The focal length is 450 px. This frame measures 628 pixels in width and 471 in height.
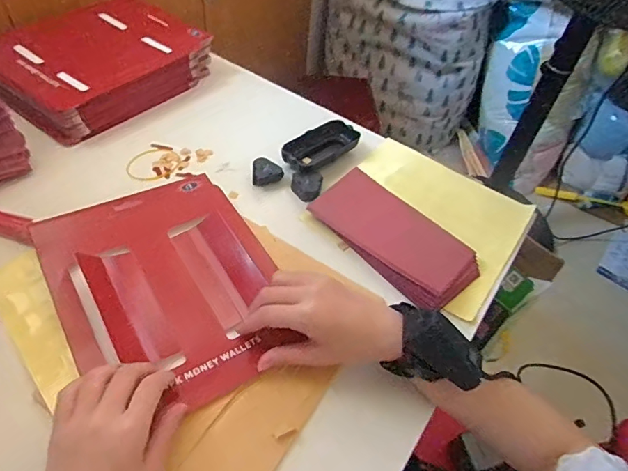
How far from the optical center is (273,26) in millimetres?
1346

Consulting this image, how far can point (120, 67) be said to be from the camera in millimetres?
611

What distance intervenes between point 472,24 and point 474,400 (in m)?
1.099

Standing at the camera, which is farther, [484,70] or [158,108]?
[484,70]

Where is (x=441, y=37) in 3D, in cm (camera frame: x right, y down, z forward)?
(35.5, -54.8, 124.9)

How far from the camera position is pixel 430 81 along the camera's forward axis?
1342 mm

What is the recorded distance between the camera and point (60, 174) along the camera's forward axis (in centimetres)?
52.5

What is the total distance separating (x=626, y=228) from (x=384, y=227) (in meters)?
1.216

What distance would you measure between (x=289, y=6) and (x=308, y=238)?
1.056 m

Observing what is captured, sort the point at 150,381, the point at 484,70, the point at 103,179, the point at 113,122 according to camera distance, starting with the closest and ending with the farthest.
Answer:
the point at 150,381, the point at 103,179, the point at 113,122, the point at 484,70

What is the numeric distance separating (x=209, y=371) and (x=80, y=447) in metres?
0.116

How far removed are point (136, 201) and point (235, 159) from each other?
0.436 ft

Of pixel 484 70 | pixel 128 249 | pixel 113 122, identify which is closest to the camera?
pixel 128 249

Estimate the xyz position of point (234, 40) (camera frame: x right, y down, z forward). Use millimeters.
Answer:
(-234, -580, 1335)

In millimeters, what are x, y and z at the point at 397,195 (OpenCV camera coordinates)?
(105, -51, 568)

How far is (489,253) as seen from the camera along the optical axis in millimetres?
510

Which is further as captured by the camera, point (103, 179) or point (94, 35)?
point (94, 35)

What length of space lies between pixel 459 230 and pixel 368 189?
0.384ft

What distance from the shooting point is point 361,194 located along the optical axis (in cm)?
54.1

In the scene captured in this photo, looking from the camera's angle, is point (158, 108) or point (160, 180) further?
point (158, 108)

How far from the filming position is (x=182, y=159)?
0.572m

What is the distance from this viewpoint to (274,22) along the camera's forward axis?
52.80 inches

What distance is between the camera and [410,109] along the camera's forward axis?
140.4 centimetres
